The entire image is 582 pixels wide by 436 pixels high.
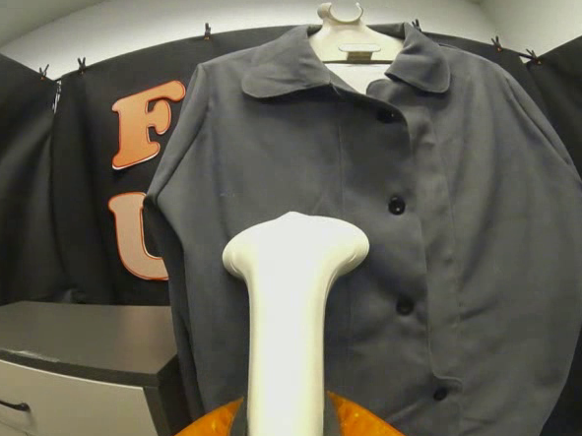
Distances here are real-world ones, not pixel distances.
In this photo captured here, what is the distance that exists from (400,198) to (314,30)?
0.293 metres

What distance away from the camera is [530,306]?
0.238m

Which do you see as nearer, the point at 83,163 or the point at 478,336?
the point at 478,336

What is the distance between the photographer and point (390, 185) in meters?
0.277

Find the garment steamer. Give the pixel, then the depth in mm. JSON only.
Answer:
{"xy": [287, 370], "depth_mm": 112}

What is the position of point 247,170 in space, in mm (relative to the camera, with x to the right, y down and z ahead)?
(-39, -50, 290)

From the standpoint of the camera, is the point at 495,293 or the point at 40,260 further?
the point at 40,260

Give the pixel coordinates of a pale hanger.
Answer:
(346, 35)

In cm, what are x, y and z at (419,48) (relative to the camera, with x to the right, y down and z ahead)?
(14.8, -23.5, 30.7)

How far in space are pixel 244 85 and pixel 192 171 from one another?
0.416 ft

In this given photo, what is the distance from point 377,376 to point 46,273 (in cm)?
114.7

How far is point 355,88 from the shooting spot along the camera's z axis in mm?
304

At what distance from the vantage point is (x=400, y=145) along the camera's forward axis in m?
0.280

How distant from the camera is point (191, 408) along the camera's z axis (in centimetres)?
25.5

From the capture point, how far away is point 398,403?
227mm

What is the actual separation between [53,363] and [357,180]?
1.210 feet

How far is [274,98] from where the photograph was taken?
305 mm

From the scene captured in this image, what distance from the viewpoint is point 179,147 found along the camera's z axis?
0.923 ft
